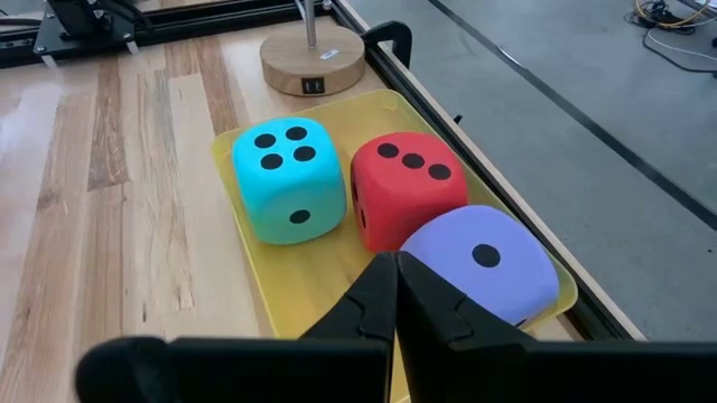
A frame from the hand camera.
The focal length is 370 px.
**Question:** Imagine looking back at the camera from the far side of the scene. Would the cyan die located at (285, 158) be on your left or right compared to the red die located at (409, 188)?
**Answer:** Right.

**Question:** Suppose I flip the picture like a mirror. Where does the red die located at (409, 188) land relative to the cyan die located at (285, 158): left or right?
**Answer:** Left.

